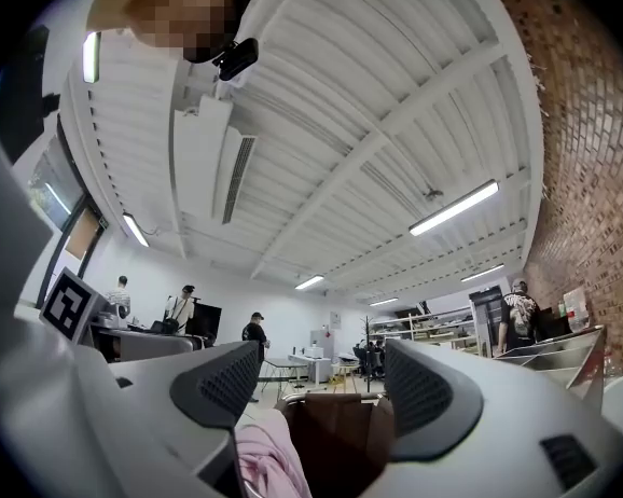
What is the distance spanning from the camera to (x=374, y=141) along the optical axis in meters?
1.252

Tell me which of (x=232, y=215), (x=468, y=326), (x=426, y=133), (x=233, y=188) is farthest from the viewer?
(x=468, y=326)

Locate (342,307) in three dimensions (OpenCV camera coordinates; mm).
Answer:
(1101, 2126, 5588)

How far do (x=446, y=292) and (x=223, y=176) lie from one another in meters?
6.425

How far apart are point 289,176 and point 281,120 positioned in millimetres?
659

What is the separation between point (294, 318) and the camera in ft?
15.169

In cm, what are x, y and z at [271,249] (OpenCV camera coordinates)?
(-79.2, 0.8, 315.9)

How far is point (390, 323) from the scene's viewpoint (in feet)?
18.175

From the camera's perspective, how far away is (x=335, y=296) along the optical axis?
5632 mm

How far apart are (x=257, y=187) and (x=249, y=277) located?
3103 mm

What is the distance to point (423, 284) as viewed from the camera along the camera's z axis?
15.478 ft

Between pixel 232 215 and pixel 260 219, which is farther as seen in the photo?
pixel 260 219

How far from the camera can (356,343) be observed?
17.216 ft

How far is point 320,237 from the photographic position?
295.0cm

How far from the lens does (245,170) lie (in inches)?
61.22

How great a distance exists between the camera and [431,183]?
66.95 inches

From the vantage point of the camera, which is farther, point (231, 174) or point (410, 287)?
point (410, 287)

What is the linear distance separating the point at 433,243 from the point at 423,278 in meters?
2.052

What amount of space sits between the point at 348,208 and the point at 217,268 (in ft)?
12.380

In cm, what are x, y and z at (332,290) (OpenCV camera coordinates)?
(74.9, 149.2, 568.4)

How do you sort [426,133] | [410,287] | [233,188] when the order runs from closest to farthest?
[426,133]
[233,188]
[410,287]

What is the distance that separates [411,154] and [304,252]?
2.602 m

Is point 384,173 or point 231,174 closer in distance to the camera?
point 231,174
